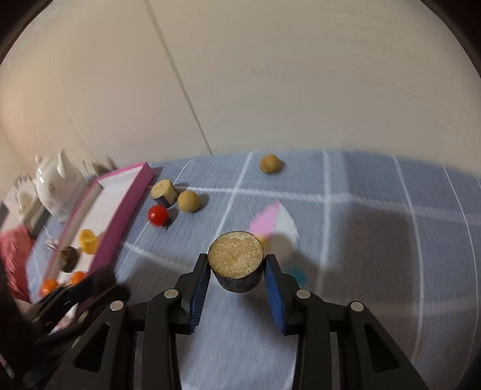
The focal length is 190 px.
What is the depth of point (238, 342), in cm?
11.3
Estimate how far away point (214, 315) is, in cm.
13.2
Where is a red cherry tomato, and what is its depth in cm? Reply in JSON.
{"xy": [157, 214], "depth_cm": 20.2}
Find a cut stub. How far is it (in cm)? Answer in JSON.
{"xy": [236, 253], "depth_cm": 11.4}
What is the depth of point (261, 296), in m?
0.133
